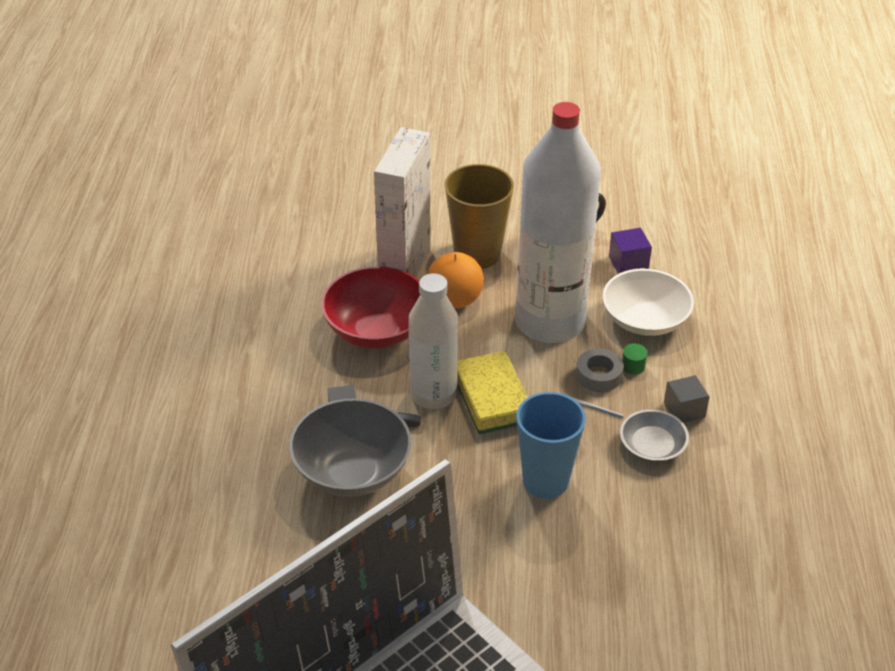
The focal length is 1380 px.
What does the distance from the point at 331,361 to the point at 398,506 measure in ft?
1.415

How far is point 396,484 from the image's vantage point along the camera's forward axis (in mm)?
1517

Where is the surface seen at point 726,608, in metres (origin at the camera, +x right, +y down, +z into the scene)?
(0.284, 0.278, 1.401)

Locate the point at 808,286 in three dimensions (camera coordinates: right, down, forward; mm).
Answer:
(461, -63, 1760)

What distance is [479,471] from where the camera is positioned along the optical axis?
60.31 inches

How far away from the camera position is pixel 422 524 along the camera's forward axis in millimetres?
1293

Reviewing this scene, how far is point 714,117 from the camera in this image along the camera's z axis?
203.3cm

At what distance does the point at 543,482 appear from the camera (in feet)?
4.858

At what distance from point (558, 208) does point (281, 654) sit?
0.593 metres

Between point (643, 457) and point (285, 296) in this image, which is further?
point (285, 296)

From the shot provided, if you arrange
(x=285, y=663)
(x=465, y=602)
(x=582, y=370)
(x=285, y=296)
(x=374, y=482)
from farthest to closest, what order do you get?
(x=285, y=296) → (x=582, y=370) → (x=374, y=482) → (x=465, y=602) → (x=285, y=663)

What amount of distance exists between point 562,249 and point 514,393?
0.175 metres

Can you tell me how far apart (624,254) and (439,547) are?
0.570 meters

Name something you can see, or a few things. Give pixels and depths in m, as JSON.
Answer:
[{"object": "bowl", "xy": [654, 435], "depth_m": 1.567}]

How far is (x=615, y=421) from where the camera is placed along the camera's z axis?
1588mm

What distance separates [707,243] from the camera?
1.822 meters

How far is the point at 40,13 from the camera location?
2.237 m

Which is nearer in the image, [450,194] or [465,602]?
[465,602]
